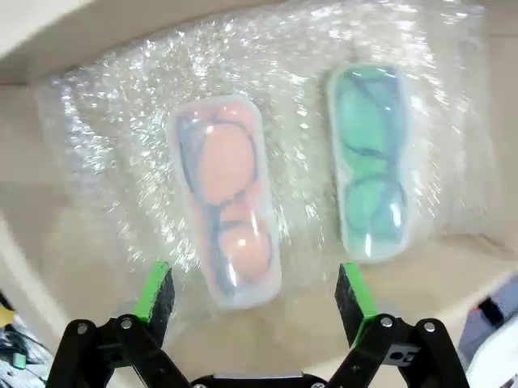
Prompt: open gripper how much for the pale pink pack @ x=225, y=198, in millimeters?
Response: 66

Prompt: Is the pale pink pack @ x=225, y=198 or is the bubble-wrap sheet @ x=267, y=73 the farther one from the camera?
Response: pale pink pack

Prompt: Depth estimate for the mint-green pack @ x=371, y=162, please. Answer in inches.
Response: 8.0

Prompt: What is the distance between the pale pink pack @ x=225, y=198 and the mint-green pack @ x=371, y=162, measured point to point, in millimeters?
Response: 114

